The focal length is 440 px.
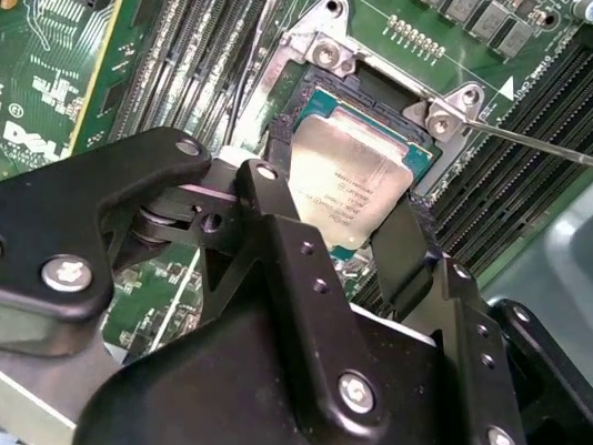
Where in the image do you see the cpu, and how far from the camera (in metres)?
[348, 175], 0.144 metres

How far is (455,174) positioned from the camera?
0.542 ft

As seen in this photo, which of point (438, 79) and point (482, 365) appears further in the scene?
point (438, 79)

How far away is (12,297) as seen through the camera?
0.056 meters

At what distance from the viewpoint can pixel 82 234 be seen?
0.069 metres

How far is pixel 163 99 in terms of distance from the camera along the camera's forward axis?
0.153 meters

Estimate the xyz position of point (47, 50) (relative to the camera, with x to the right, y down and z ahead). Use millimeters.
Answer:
(-85, -59, 149)

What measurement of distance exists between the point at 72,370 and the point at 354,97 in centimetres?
11.9

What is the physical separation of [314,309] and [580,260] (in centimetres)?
13.7

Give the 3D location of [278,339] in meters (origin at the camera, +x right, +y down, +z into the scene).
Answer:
(-0.003, 0.019, 0.073)

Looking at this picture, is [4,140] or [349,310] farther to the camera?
[4,140]

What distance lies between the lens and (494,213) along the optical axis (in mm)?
172

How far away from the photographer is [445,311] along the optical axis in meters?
0.100

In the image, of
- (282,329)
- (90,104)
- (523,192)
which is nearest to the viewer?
(282,329)

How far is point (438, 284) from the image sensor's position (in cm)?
11.5

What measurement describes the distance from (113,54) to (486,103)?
4.77 inches

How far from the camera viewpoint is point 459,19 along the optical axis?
134 millimetres

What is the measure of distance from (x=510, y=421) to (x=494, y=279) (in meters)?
0.128
